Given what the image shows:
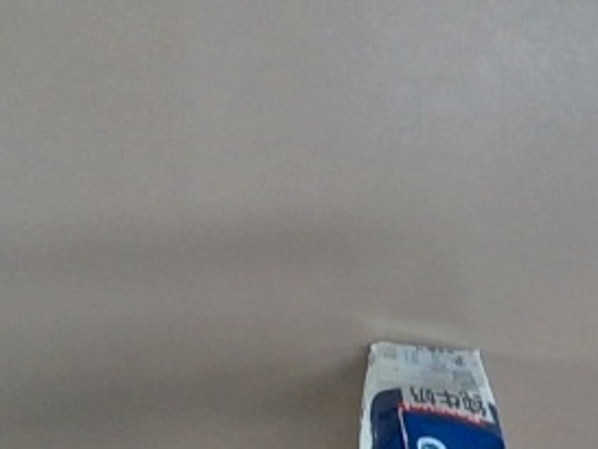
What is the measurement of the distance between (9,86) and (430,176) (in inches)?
11.13

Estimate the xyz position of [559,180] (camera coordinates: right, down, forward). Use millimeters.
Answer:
(175, -30, 558)

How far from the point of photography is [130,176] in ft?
1.92

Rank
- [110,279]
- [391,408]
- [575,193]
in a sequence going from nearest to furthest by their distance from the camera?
[391,408], [575,193], [110,279]

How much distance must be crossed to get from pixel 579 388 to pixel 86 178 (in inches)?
14.43

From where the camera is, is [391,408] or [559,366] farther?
[559,366]

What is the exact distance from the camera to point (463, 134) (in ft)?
1.84

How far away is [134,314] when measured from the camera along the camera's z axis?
23.43 inches

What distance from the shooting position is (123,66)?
578 mm

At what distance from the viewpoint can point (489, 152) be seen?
1.838ft

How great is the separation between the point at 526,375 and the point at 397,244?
130mm

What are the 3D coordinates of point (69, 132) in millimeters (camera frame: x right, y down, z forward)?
(-150, -60, 586)

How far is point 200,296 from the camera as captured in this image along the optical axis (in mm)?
589

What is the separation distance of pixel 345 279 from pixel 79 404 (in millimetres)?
206

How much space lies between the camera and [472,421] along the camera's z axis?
0.43m

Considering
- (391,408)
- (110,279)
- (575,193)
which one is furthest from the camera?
(110,279)

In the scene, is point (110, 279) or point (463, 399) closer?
point (463, 399)

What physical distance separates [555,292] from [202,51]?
285 millimetres

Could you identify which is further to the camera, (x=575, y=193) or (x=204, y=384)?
(x=204, y=384)

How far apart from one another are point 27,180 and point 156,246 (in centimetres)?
9.5

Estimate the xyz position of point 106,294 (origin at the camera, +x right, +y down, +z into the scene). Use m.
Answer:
(-0.130, 0.049, 0.595)

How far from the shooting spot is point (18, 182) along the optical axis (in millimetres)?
593

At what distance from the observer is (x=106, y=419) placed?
1.987 feet
